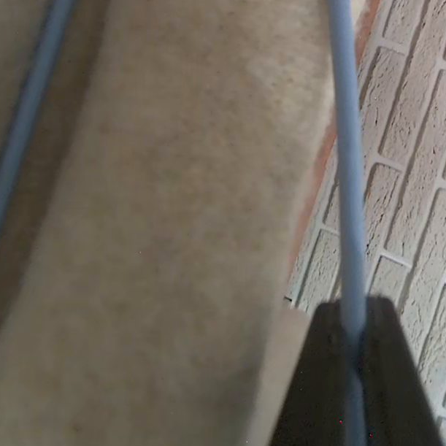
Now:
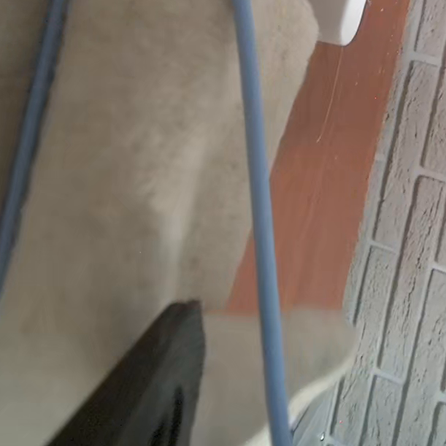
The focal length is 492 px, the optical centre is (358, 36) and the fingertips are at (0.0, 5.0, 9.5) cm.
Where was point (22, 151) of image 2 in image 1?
[8, 161]
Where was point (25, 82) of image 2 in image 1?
[18, 76]
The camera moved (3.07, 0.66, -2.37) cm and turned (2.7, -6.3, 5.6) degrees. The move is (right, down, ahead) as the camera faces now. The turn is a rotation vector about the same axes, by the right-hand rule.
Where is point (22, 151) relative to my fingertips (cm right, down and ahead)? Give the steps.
Same point in image 1: (8, 161)
Lens distortion: small
With the camera's turn undone = (8, 161) rotated by (-2.7, 6.3, -5.6) degrees = (93, 206)
Disparity in x = 93 - 22 = 71 px
Pixels from centre = 93 - 358 = -265 px
Depth = (focal length * move right - pixels from centre * move ahead) / disparity = (492 * 3.07 - (-265) * (-2.37)) / 71 = (1510.44 - 628.05) / 71 = 882.39 / 71 = 12.4 cm
Right of the camera ~ -8.5 cm
Down from the camera ~ 2.7 cm
From the fingertips = (right, down, depth) - fingertips = (-8.5, 2.7, 12.4) - (0.0, 5.0, 9.5) = (-8.5, -2.3, 2.9) cm
Between the fingers? no
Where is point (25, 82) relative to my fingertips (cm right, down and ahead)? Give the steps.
Same point in image 1: (18, 76)
Lens distortion: small
With the camera's turn undone = (18, 76) rotated by (-2.7, 6.3, -5.6) degrees = (97, 125)
Disparity in x = 97 - 25 = 72 px
Pixels from centre = 97 - 358 = -261 px
Depth = (focal length * move right - pixels from centre * move ahead) / disparity = (492 * 3.07 - (-261) * (-2.37)) / 72 = (1510.44 - 618.57) / 72 = 891.87 / 72 = 12.4 cm
Right of the camera = (x - centre x) * depth / focal length = (25 - 358) * 12.4 / 492 = -8.4 cm
Down from the camera = (y - centre y) * depth / focal length = (82 - 36) * 12.4 / 492 = 1.2 cm
From the fingertips = (right, down, depth) - fingertips = (-8.4, 1.2, 12.4) - (0.0, 5.0, 9.5) = (-8.4, -3.8, 2.9) cm
Between the fingers? no
